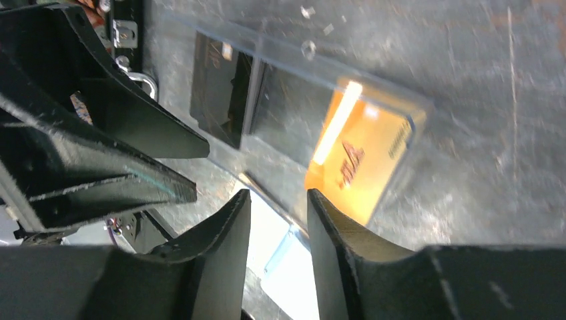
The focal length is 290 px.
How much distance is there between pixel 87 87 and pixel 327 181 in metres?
0.170

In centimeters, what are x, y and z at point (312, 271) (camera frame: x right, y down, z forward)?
(2.9, 10.5, 27.2)

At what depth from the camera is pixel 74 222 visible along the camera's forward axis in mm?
159

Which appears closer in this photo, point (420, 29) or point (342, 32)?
point (420, 29)

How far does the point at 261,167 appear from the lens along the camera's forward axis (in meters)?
0.285

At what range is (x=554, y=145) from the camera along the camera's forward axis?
0.150m

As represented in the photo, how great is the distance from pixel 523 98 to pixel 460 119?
0.099 ft

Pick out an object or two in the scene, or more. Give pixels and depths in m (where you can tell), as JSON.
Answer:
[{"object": "small black box", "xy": [216, 87], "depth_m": 0.235}, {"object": "desk", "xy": [480, 133], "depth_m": 0.168}, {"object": "clear plastic box", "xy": [287, 93]}, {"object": "orange credit cards", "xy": [356, 163], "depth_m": 0.187}]

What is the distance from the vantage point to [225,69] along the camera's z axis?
22.3 centimetres

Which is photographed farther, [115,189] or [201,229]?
[115,189]

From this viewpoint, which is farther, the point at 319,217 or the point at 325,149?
the point at 325,149

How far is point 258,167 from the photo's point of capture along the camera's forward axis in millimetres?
287

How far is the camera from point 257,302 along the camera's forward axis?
35.7 centimetres

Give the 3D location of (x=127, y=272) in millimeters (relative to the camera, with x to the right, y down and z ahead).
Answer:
(-20, 15, 37)

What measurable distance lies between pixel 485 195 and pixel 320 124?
121 millimetres

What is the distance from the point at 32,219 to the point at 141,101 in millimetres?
89

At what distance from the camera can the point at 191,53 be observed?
299 millimetres

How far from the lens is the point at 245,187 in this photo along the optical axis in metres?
0.308
